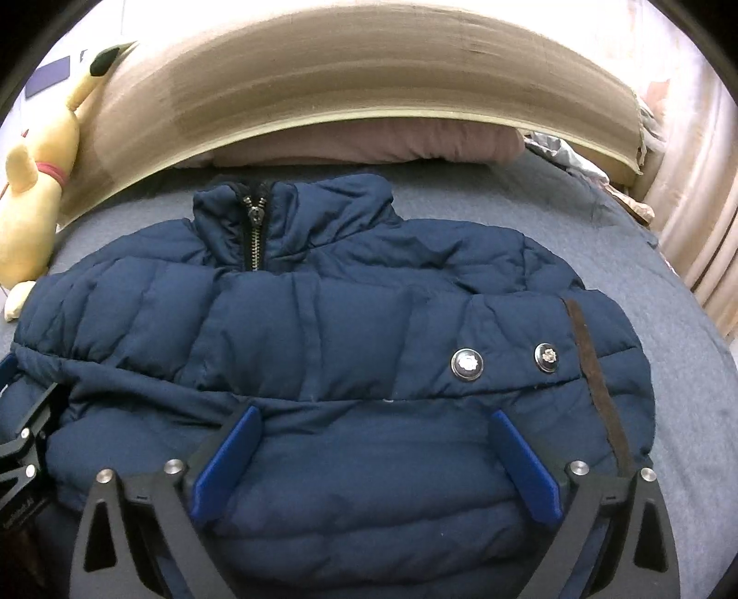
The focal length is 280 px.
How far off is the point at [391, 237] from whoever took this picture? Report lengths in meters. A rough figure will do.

0.19 m

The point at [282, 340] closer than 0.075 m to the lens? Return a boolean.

false

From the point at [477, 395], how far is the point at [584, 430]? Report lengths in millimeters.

61 mm

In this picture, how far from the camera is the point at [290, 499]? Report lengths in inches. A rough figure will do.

3 in

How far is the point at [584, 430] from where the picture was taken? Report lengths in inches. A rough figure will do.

4 in

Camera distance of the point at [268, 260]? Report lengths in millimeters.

171 mm

